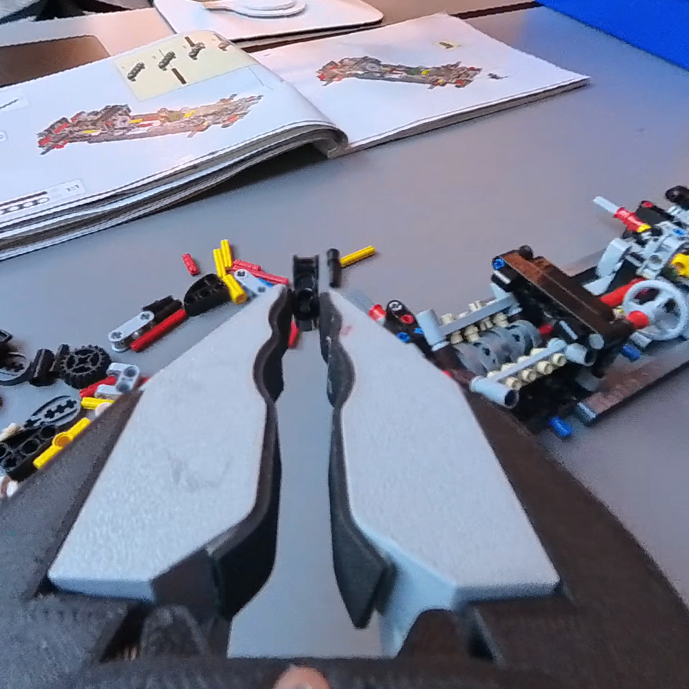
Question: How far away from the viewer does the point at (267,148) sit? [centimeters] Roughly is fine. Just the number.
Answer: 32

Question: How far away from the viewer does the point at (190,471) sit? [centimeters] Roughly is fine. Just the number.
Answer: 8

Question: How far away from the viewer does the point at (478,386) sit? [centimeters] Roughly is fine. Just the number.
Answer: 18

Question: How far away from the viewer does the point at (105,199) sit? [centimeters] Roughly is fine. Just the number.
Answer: 29

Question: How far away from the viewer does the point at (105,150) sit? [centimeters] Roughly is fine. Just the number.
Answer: 33

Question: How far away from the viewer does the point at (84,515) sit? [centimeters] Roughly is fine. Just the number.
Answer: 7

